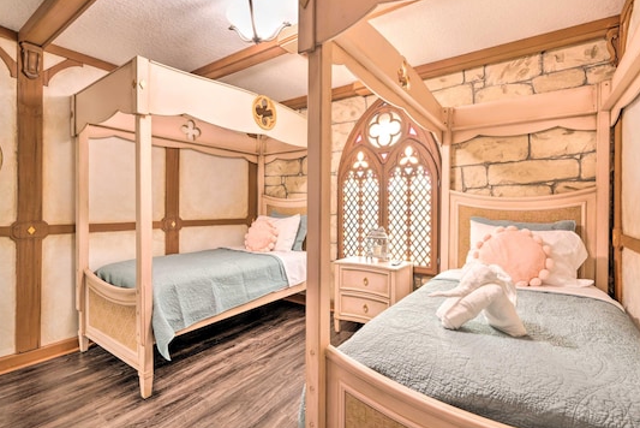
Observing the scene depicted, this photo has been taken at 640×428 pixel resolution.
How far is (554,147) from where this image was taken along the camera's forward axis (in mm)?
2413

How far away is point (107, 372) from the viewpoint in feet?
7.25

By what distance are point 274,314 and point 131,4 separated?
3.00 m

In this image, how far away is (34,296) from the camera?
2.38m

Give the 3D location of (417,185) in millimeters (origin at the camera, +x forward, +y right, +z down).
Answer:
(2965, 906, -269)

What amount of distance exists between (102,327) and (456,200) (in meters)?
3.01

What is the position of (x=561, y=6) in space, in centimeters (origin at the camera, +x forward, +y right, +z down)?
(210, 158, -137)

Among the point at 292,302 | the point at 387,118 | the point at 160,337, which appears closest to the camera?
the point at 160,337

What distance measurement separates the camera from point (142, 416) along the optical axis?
1.75 metres

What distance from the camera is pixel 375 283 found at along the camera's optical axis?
2708 millimetres

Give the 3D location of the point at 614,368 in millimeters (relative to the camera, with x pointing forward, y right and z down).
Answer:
(1058, 944, 495)

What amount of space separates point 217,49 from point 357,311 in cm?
259

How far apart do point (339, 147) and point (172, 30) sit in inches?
73.7

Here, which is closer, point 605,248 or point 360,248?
point 605,248

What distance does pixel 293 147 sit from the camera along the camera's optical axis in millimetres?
3885

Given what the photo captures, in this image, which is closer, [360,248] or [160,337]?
[160,337]

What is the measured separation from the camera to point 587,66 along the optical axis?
2318 mm

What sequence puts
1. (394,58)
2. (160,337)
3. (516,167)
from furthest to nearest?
(516,167) > (160,337) > (394,58)

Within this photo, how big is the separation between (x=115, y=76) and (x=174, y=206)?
1.59m

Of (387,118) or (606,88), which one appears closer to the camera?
(606,88)

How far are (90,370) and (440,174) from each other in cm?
317

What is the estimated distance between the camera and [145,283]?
1.97 m

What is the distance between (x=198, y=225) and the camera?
3593 millimetres
